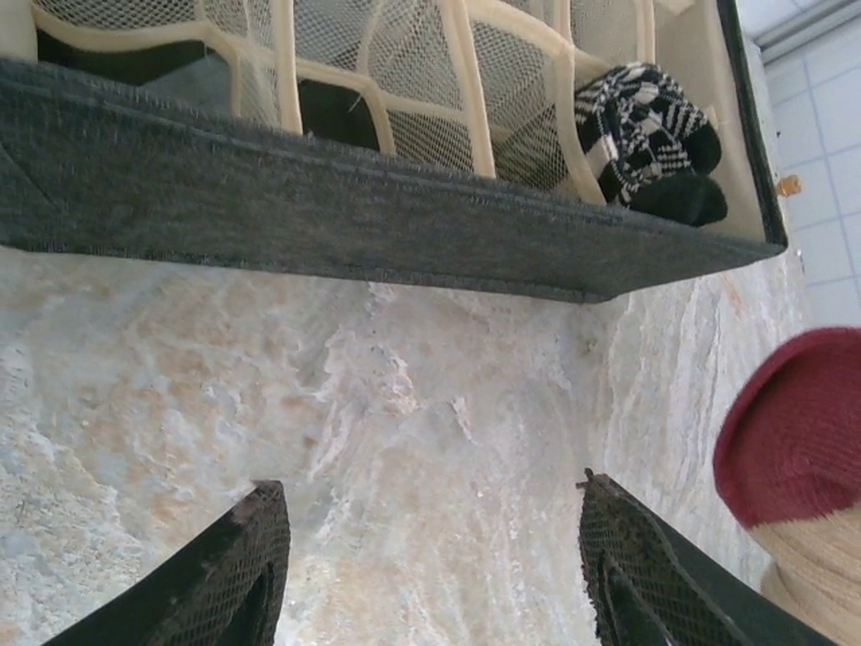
Operator: How much more must the gripper move forward for its fingers to be level with the black-and-white sock? (in mm) A rough figure will do. Digits only.
Robot: 175
Operator: In the gripper frame, where vertically is the black-and-white sock compared with the gripper's line of pointing? (in mm) A rough figure will do. Digits only. Count up as positive.
Robot: +47
Operator: Sideways, where's the black-and-white sock compared to the fingertips? (in mm) A rough figure will do. Digits only. Use signs: + is left.
Robot: -94
